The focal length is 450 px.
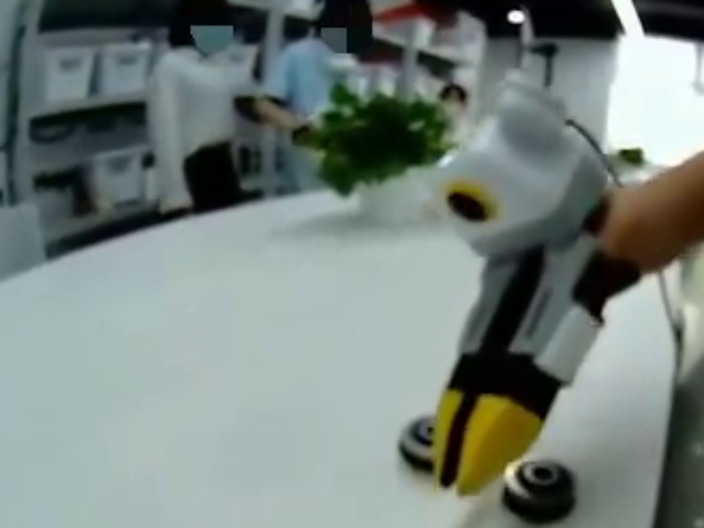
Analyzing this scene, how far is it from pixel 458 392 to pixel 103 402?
310mm

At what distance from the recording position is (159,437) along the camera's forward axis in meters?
0.298

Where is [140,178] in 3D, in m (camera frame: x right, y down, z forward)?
(-1.170, -0.487, 2.266)

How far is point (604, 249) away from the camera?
18.7 centimetres

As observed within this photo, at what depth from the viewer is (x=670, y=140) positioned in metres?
3.972

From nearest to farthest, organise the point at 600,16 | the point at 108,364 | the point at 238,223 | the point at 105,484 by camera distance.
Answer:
the point at 105,484
the point at 108,364
the point at 238,223
the point at 600,16

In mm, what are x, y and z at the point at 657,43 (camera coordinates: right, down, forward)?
(3188, -2728, 3924)

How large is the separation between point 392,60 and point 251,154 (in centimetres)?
157.0

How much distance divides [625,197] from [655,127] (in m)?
5.157

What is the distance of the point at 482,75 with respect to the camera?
5.016m

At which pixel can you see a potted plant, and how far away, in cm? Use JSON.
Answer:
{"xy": [375, 133], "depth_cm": 90.1}

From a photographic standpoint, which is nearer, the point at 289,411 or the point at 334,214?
the point at 289,411

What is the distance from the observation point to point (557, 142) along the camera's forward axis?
0.190m

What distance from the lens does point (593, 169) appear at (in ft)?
0.647

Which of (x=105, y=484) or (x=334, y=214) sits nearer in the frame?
(x=105, y=484)

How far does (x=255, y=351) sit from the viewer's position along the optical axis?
42.6 cm

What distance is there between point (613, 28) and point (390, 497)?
5.733m

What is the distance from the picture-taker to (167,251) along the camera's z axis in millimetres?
861

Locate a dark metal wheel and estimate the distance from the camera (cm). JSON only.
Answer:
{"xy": [540, 488], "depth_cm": 20.1}
